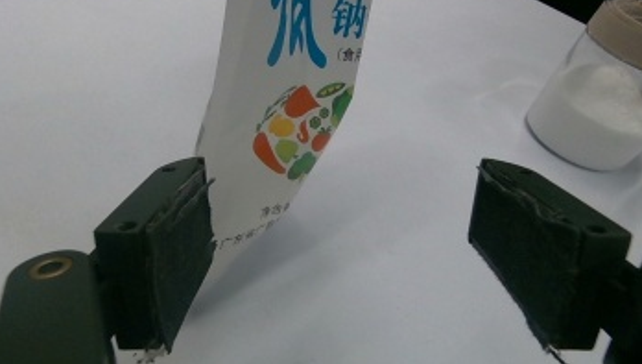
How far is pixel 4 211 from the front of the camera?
0.172m

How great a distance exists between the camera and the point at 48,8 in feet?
0.976

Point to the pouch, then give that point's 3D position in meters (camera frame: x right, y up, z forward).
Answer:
[288, 102], at (-0.012, 0.029, 0.147)

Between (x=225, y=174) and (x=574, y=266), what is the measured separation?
0.336ft

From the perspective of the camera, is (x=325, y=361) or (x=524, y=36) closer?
(x=325, y=361)

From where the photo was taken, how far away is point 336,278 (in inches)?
7.20

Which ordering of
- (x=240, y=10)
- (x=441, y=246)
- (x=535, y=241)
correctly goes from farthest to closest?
(x=441, y=246) > (x=240, y=10) > (x=535, y=241)

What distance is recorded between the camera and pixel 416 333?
17.2 cm

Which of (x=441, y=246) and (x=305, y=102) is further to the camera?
(x=441, y=246)

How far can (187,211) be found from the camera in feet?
0.289

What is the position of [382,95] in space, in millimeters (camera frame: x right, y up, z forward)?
(47, 65, 304)

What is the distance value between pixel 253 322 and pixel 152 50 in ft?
0.710

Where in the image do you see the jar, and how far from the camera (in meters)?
(631, 74), 0.243 meters

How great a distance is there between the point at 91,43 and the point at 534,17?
49.2 cm

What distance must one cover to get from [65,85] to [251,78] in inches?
7.09

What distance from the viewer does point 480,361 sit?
6.64 inches

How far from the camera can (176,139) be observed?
226 mm

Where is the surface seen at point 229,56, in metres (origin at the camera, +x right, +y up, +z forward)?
(-0.025, 0.035, 0.111)

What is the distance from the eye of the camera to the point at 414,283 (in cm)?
19.0
